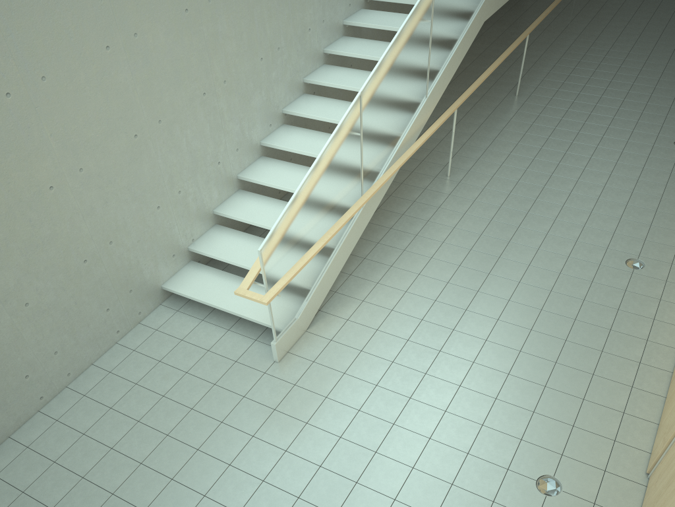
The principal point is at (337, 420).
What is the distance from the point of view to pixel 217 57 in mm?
5252

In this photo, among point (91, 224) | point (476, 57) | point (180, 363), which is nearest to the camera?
point (91, 224)

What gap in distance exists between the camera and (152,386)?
5.02 meters

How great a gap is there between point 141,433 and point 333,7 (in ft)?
18.0

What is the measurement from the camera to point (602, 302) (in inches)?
215

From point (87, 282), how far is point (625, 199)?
600 centimetres

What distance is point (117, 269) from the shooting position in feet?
16.8

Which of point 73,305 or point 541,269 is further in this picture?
point 541,269

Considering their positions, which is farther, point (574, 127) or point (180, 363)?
point (574, 127)

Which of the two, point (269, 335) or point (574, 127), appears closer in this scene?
point (269, 335)

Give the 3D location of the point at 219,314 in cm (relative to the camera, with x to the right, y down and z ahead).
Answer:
(-118, -107, 561)

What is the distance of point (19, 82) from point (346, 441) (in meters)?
3.39

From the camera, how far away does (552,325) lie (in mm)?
5281

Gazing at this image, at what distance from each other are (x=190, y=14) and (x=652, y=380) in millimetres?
5055

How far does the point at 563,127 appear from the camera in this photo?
781 centimetres

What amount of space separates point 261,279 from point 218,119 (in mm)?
1576

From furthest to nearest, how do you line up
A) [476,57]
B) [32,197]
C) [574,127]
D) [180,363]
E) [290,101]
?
[476,57]
[574,127]
[290,101]
[180,363]
[32,197]

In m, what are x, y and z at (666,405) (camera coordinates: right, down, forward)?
(2.64, -0.13, 4.48)

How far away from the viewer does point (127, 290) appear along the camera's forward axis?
530 cm

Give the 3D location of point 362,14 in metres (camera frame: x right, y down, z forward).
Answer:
(0.31, -4.98, 6.87)

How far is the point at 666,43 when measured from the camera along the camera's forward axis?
9619mm

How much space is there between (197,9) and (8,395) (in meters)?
3.67

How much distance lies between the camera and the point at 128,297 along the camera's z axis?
211 inches
